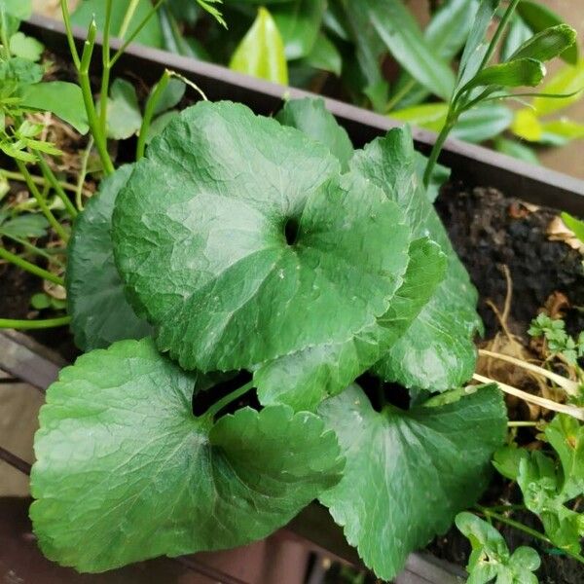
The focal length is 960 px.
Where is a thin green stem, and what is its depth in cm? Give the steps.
Pixel: (89, 98)
Edges: (92, 20), (106, 172)
Apparent span = sqrt((106 - 92)^2 + (172 - 20)^2) = 153 px
True span ≈ 6.0 cm
Distance from the camera = focal length * true span / apparent span = 960 * 6.0 / 153 = 37.6 cm
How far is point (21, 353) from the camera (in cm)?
42.5
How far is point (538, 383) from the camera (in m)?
0.445
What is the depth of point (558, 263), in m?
0.485
